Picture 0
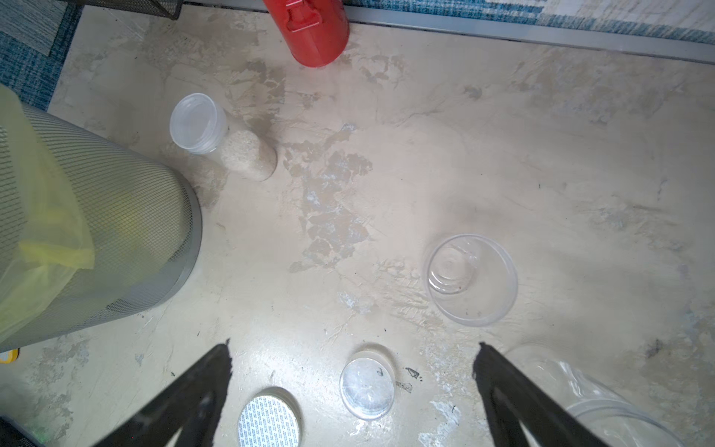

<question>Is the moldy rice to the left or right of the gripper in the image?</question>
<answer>left</answer>
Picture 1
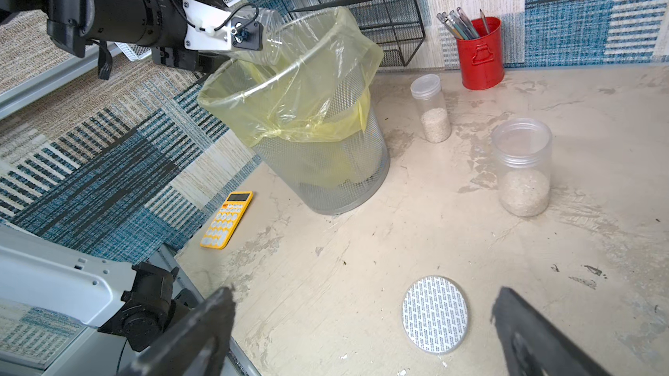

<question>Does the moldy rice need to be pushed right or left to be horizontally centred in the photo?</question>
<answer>left</answer>
